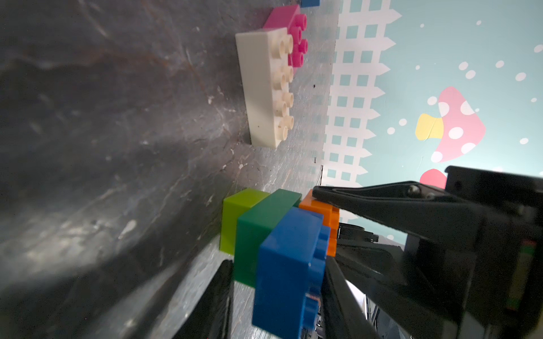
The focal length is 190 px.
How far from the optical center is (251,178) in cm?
14.6

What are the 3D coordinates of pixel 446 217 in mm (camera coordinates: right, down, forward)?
(92, 26, 101)

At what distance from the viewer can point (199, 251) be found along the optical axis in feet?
0.323

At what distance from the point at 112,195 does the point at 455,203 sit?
0.151m

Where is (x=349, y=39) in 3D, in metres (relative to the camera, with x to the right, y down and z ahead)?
(0.217, -0.340, 0.549)

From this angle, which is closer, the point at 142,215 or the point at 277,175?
the point at 142,215

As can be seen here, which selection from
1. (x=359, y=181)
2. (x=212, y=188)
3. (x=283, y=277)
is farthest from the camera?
(x=359, y=181)

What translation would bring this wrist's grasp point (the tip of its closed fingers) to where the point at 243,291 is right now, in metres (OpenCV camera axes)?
(-0.027, 0.054, 0.072)

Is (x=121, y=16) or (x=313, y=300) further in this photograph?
(x=313, y=300)

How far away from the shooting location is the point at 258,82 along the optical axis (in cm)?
11.2

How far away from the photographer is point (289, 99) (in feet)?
0.433

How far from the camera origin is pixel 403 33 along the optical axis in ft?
1.640

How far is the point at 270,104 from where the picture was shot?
0.385 ft

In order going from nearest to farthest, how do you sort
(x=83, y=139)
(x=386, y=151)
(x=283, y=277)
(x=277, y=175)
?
(x=83, y=139) → (x=283, y=277) → (x=277, y=175) → (x=386, y=151)

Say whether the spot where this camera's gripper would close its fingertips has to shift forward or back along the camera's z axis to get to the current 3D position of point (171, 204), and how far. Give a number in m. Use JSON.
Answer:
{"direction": "back", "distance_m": 0.018}

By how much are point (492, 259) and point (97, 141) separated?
16.5 centimetres

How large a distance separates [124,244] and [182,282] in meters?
0.040

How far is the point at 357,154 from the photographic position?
2.072 feet

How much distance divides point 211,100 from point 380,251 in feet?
0.497

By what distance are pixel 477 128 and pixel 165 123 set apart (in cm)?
72.5

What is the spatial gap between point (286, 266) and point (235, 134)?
0.244 feet

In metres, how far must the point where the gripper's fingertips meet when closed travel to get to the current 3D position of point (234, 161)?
0.063

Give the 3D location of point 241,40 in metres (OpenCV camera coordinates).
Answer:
(-0.018, -0.062, 0.101)

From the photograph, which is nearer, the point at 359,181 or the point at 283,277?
the point at 283,277

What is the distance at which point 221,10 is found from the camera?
8.8cm

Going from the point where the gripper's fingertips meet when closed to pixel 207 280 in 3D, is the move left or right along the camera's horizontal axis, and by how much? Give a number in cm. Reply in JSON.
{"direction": "left", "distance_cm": 3.9}

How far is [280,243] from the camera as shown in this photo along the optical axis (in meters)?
0.083
